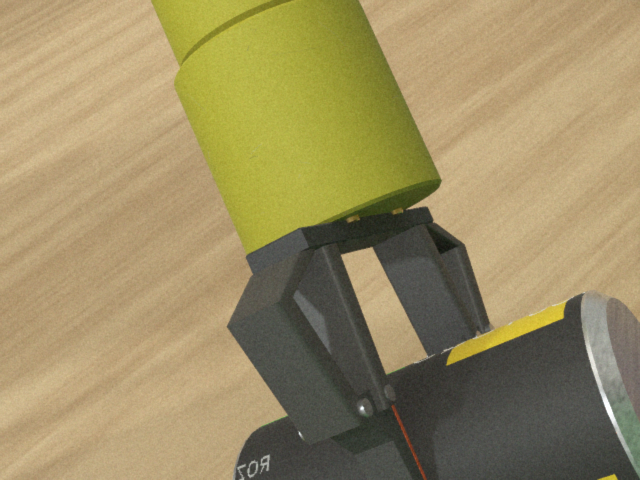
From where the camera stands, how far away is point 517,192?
470 mm

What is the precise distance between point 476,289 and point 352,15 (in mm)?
111

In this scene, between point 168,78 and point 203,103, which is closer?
point 203,103

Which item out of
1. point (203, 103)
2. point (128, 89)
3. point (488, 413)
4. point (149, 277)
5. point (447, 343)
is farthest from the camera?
point (128, 89)

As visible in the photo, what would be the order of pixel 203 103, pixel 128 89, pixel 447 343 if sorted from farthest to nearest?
1. pixel 128 89
2. pixel 447 343
3. pixel 203 103

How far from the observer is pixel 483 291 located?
43.6 cm

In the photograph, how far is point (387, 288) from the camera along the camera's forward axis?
437mm

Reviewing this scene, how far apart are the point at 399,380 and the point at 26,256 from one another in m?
0.23

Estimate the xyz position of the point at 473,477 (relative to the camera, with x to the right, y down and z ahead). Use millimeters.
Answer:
(39, 60, 246)

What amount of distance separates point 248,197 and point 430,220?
7.9 centimetres

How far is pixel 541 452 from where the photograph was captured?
238mm

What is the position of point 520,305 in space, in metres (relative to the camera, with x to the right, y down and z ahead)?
(0.089, 0.029, 0.432)

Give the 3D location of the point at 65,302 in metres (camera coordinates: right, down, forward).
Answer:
(-0.112, 0.028, 0.431)

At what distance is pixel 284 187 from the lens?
26.4cm

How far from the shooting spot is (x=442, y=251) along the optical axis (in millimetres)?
343

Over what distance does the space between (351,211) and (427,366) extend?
0.05m

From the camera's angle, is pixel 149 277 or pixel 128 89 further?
pixel 128 89

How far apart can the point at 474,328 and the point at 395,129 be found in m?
0.08

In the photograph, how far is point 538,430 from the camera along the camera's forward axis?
0.24 m

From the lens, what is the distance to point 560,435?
236 mm

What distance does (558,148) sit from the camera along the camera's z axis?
1.596 ft

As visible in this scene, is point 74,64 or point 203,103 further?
point 74,64
